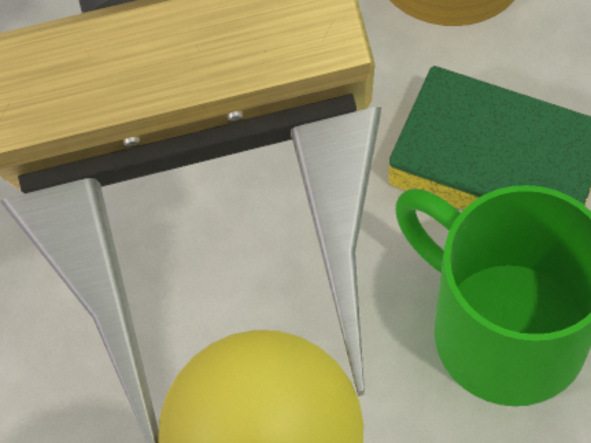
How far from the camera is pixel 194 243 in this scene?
65.4cm

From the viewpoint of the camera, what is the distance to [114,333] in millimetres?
420

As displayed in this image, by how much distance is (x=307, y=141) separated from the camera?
426 mm

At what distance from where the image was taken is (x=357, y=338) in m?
0.42

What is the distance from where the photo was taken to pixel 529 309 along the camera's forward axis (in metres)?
0.62

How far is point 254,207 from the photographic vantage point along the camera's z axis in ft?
2.17

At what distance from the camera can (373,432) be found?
60.1 cm
